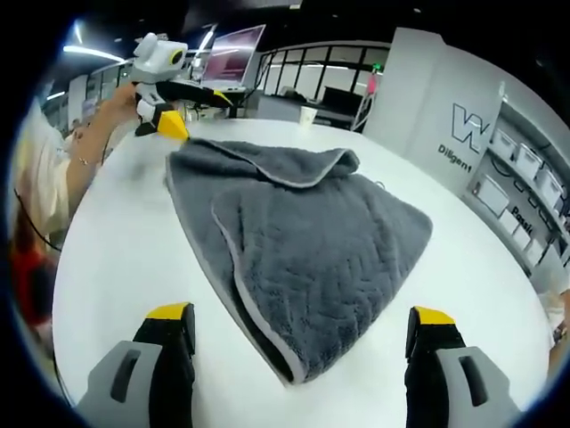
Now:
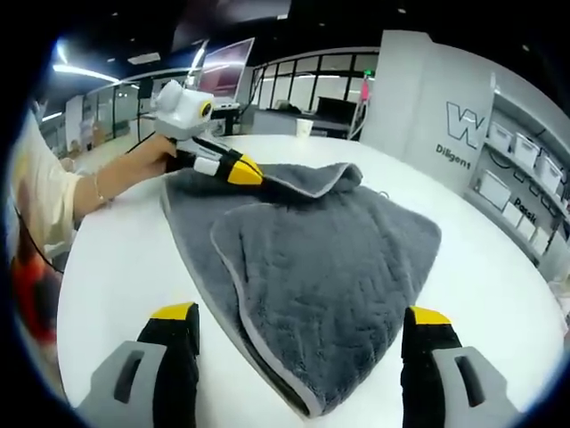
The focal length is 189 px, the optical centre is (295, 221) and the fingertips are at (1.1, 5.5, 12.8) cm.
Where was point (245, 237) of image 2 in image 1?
[243, 210]
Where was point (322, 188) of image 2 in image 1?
[319, 172]
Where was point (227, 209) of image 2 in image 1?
[228, 185]
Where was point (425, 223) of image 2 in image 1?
[417, 214]
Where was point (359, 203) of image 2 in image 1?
[354, 189]
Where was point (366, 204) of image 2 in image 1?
[361, 191]
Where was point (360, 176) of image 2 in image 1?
[357, 162]
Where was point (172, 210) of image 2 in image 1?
[175, 185]
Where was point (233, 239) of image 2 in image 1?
[232, 212]
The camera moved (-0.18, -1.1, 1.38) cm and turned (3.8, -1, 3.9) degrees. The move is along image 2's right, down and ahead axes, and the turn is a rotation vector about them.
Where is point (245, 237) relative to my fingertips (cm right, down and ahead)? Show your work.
In image 1: (243, 210)
Lens distortion: small
Corrected for the turn = (243, 210) rotated by (-3.8, 1, -3.9) degrees = (246, 226)
Shift in y = 226 - 237 = -11 px
Pixels from centre = 226 - 221 = 5 px
Depth = (focal length * move down - pixels from centre * move ahead) / shift = (189 * (-1.1) - 5 * 1.38) / (-11) = (-207.9 - 6.9) / (-11) = -214.8 / (-11) = 19.5 cm
Right of the camera ≈ -5.3 cm
Down from the camera ≈ 1.6 cm
From the fingertips = (right, down, depth) - fingertips = (-5.3, 1.6, 19.5) - (1.1, 5.5, 12.8) = (-6.4, -3.9, 6.7) cm
Would closing now pinch that exact spot? no
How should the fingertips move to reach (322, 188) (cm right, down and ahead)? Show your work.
In image 1: (319, 172)
Lens distortion: small
Corrected for the turn = (319, 172) rotated by (-3.8, 1, -3.9) degrees = (319, 183)
Shift in y = 183 - 188 = -5 px, too small to triangulate
Depth ≈ 26.9 cm
Right of the camera = (x - centre x) * depth / focal length = (322 - 295) * 26.9 / 189 = 3.8 cm
Down from the camera = (y - centre y) * depth / focal length = (188 - 221) * 26.9 / 189 = -4.7 cm
From the fingertips = (right, down, depth) - fingertips = (3.8, -4.7, 26.9) - (1.1, 5.5, 12.8) = (2.7, -10.2, 14.1) cm
Would closing now pinch that exact spot? no
